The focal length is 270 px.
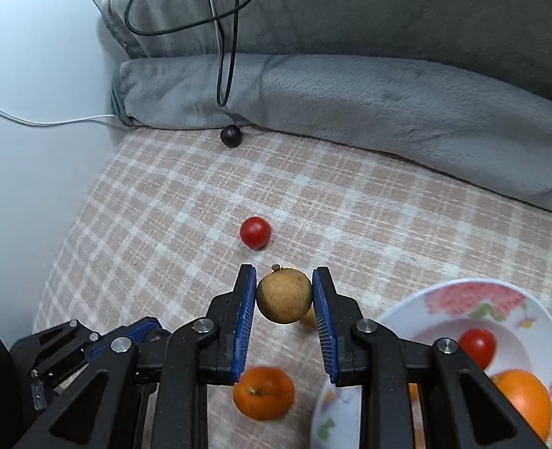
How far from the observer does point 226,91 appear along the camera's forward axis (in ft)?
0.801

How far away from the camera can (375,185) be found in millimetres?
217

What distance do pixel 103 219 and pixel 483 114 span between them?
16.71 inches

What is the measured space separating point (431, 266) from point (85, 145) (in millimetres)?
475

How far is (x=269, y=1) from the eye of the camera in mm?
182

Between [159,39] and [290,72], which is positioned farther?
[159,39]

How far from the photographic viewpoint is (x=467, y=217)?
0.588 ft

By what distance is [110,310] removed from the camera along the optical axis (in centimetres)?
24.2

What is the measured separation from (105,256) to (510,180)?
41.7 centimetres

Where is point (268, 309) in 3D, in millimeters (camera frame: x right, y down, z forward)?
(-4, 39, 122)

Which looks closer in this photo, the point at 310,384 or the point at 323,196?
the point at 310,384

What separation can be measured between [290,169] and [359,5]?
16.1 centimetres

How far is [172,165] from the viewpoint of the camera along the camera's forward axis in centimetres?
30.1

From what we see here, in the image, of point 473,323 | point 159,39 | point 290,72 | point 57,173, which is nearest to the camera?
point 473,323

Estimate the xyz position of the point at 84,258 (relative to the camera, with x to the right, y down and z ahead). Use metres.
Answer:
(-0.250, 0.049, 0.289)

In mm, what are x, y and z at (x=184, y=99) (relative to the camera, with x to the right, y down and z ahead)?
(-115, -154, 300)

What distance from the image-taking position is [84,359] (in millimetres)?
136

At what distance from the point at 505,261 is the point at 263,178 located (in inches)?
8.94

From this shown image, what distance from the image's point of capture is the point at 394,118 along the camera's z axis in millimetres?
187

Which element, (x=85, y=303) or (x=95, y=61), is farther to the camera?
(x=95, y=61)

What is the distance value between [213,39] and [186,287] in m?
0.270

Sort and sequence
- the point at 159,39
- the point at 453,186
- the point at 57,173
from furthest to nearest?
the point at 57,173, the point at 159,39, the point at 453,186

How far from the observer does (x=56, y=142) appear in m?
0.293
